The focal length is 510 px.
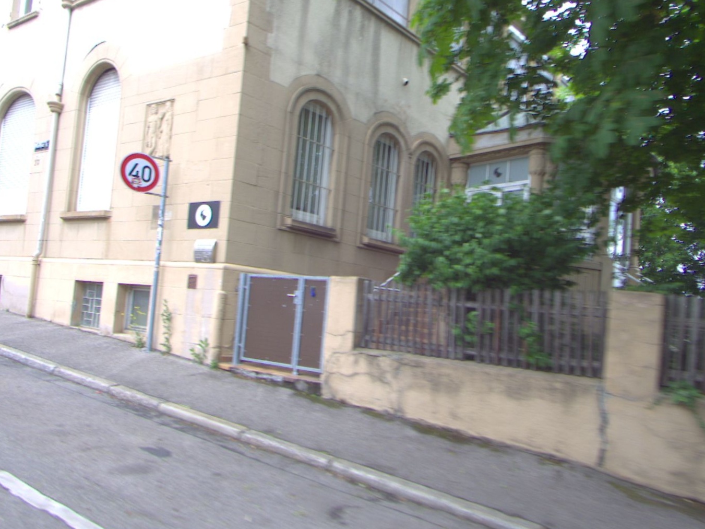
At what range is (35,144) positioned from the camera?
35.9 ft

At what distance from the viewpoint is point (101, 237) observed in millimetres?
9389

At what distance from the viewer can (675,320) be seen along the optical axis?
4509mm

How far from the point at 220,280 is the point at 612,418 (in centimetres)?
532

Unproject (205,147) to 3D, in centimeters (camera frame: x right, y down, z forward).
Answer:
(-227, -175, 814)

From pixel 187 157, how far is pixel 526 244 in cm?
560

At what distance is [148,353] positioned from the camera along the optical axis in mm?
7963

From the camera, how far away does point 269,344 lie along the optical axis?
7.26 meters

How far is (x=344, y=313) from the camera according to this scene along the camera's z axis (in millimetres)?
6340

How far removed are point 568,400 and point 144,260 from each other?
680cm

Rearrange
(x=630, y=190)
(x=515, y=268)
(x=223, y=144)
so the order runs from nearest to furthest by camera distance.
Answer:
(x=515, y=268) → (x=630, y=190) → (x=223, y=144)

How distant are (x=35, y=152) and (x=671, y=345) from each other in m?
11.8

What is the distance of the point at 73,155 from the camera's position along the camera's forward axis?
10.2 meters

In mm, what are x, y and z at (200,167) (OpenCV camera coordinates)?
(-2375, -1453, 8155)

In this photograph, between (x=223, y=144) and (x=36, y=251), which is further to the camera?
(x=36, y=251)

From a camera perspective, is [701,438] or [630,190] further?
[630,190]

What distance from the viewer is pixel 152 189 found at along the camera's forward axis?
26.6 ft

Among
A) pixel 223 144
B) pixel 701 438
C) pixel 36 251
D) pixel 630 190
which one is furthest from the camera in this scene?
pixel 36 251

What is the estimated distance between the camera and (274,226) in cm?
821

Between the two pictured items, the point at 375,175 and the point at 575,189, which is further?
the point at 375,175

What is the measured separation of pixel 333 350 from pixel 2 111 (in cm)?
1064

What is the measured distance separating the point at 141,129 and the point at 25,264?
13.1 ft

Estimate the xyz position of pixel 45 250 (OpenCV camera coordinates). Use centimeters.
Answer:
(-608, -26, 1032)
